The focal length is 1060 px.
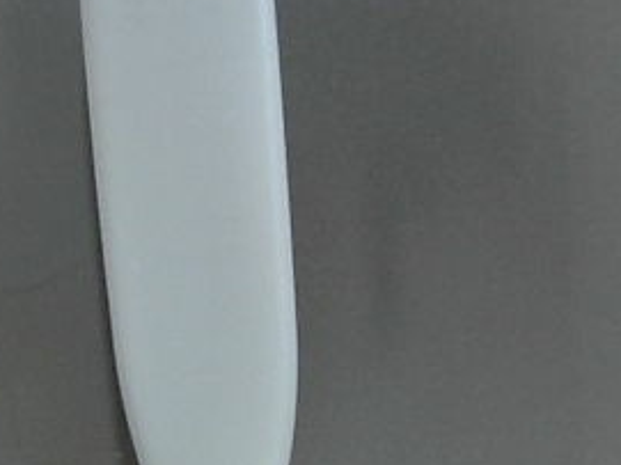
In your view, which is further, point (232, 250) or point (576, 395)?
point (576, 395)

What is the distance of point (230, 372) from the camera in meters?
0.23

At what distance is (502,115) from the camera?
10.91 inches

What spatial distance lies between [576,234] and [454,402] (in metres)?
0.05

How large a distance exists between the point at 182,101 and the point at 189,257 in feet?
0.11

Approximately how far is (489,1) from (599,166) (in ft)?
0.16

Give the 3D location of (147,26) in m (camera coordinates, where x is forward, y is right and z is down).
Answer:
(0.220, -0.034, -0.043)

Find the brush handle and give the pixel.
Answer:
[195,266]

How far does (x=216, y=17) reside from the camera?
0.731 ft

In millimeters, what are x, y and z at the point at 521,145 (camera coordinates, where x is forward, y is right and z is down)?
(278, 52, -21)

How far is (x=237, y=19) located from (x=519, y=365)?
0.12m

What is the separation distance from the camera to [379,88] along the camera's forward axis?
27.4 cm

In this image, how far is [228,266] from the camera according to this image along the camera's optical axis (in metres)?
0.23

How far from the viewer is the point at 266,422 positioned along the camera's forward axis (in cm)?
23.0

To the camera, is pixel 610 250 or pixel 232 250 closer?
pixel 232 250

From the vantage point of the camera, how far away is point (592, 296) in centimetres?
28.0

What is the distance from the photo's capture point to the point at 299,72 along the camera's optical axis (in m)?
0.27
